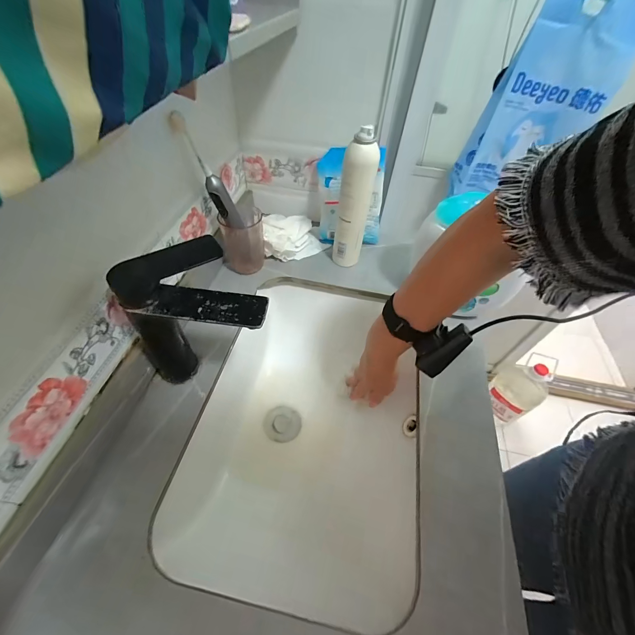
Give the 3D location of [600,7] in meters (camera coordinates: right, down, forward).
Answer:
(0.429, -0.470, 0.458)

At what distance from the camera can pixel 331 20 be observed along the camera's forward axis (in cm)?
42.7

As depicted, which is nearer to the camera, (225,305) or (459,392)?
(225,305)

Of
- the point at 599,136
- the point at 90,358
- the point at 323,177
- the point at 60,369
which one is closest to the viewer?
the point at 599,136

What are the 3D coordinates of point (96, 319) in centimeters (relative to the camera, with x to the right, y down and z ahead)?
(-23.6, 0.3, 32.2)

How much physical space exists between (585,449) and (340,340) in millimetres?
382

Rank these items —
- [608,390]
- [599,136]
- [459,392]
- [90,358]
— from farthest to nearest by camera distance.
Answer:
[608,390] > [459,392] > [90,358] > [599,136]

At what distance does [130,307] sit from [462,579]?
43.7 centimetres

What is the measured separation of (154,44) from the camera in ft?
0.520

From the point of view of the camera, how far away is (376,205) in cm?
57.7

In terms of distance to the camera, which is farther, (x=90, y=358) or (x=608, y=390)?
(x=608, y=390)

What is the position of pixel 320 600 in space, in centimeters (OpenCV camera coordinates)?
(0.3, 28.3, 30.1)

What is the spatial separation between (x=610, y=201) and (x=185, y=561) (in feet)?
1.510

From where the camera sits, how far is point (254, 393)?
543mm

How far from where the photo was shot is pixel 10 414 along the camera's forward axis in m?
0.254

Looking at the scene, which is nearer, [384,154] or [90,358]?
[90,358]

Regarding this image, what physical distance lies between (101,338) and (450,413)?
418mm

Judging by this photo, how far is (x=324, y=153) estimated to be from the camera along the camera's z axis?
0.551 m

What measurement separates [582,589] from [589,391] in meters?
1.326

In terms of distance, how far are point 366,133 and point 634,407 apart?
1.582 meters

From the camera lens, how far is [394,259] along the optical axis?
608 millimetres

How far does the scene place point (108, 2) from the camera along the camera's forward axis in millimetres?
126

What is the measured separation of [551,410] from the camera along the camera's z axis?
1.242 meters
